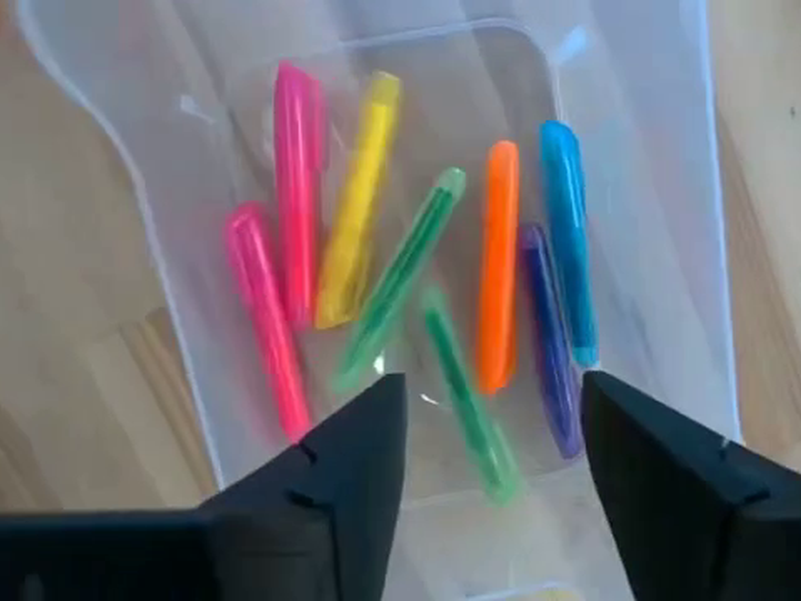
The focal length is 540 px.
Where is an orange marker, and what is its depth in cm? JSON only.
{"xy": [496, 339], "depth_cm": 19.8}
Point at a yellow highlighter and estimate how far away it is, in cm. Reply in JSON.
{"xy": [347, 252], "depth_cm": 18.9}
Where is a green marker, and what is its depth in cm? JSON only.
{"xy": [381, 309], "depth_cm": 19.8}
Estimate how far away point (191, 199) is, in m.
0.189
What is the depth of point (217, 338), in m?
0.198
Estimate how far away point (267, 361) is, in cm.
19.7
